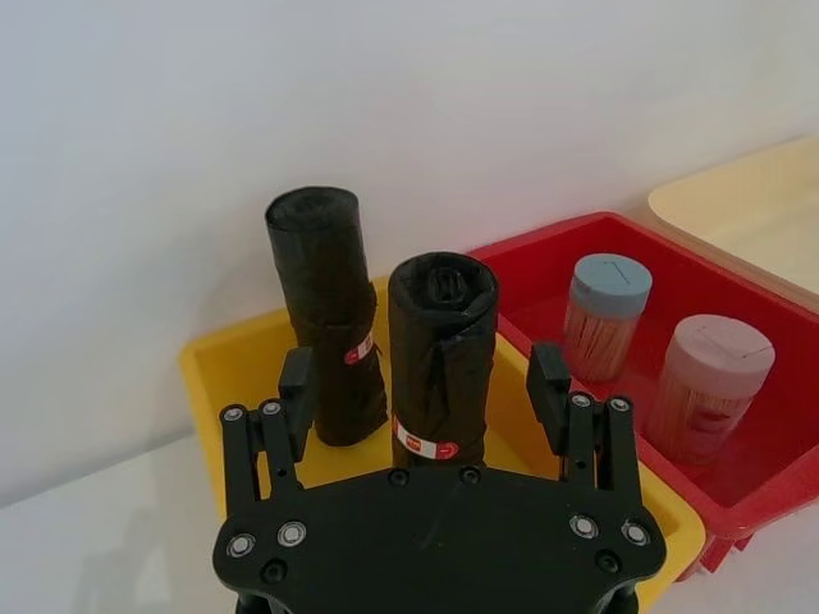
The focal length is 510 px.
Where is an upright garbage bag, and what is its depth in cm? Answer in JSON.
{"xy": [440, 320], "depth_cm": 17.6}
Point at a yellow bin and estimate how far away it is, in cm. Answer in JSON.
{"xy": [205, 366], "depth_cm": 31.6}
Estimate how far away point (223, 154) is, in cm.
26.1
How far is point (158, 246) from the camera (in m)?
0.271
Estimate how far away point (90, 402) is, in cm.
30.1
